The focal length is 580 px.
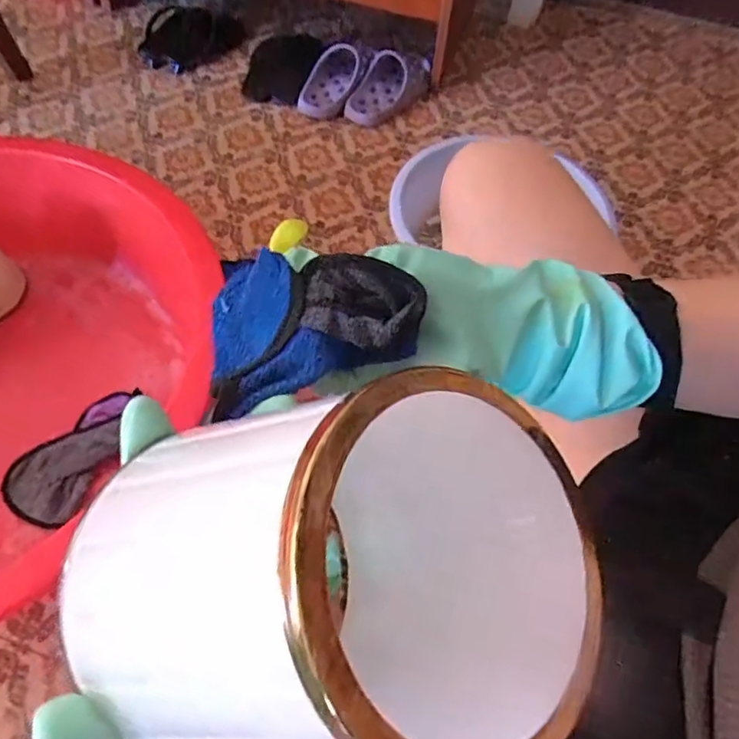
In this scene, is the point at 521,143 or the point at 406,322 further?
the point at 521,143

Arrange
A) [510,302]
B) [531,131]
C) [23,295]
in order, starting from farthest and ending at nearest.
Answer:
[531,131]
[23,295]
[510,302]

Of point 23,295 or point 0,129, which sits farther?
point 0,129

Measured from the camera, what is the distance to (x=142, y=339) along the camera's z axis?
0.88 m

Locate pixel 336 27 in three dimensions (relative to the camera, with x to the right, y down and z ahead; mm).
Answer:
(-85, -889, 1495)

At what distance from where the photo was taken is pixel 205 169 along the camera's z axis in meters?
1.14

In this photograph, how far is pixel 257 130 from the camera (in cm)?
120.9

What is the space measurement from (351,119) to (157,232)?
22.75 inches

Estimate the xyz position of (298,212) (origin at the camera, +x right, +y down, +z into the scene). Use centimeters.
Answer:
(-13.2, -29.1, 107.6)

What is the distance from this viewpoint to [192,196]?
1090mm

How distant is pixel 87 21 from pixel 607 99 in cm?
130.1

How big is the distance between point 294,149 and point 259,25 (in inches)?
24.24

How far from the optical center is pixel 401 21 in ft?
4.67

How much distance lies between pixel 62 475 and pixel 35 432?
0.12 metres

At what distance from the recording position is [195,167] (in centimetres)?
113.5

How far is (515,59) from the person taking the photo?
4.715ft

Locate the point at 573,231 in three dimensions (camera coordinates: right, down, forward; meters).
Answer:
(0.178, -0.120, 0.505)

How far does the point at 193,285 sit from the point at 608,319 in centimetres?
65.2

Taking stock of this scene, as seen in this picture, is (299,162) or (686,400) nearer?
(686,400)

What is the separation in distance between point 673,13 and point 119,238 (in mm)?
1672

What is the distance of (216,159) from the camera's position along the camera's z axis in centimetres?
114.9

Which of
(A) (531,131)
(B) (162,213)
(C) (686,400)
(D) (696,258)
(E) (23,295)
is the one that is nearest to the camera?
(C) (686,400)

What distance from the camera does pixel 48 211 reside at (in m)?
0.90
